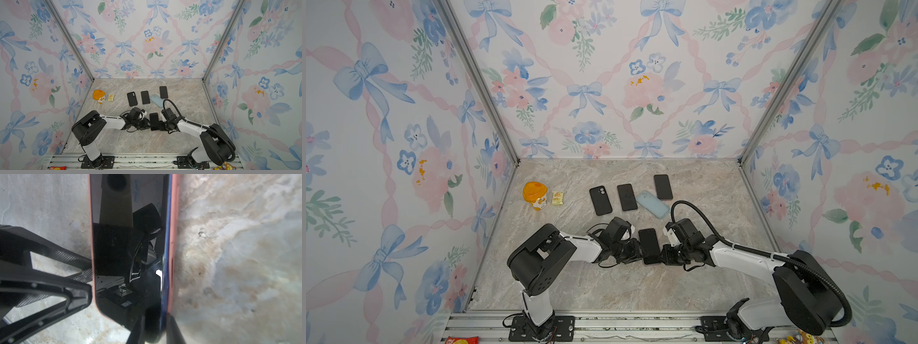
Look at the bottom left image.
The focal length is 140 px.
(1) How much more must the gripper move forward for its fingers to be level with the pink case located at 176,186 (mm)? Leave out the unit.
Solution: 28
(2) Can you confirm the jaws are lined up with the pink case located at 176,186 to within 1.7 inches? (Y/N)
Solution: N
